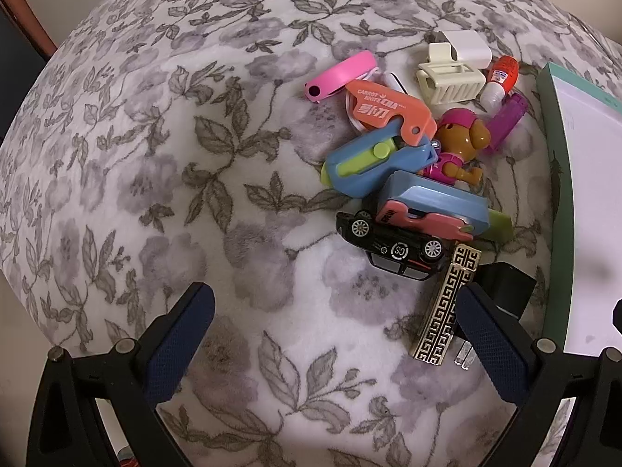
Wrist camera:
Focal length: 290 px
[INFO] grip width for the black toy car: 2.6 cm.
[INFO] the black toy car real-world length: 6.8 cm.
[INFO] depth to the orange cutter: 17.9 cm.
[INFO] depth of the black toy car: 15.8 cm.
